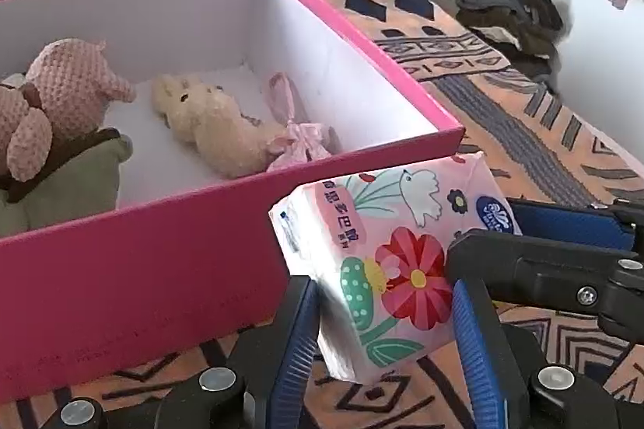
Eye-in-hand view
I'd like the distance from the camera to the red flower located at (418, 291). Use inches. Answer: 4.8 inches.
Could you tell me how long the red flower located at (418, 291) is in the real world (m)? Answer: 0.028 meters.
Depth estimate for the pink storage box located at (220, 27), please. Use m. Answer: 0.361 meters.
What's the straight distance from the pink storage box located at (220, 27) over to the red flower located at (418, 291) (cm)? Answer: 31.6 centimeters.
